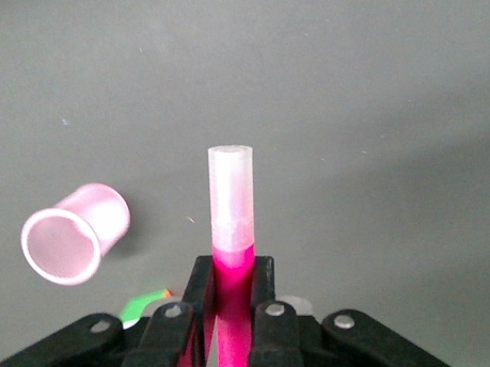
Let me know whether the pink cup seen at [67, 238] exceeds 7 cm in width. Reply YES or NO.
YES.
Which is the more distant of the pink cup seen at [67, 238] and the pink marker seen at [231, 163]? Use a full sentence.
Out of the pink cup seen at [67, 238] and the pink marker seen at [231, 163], the one further from the camera is the pink cup.
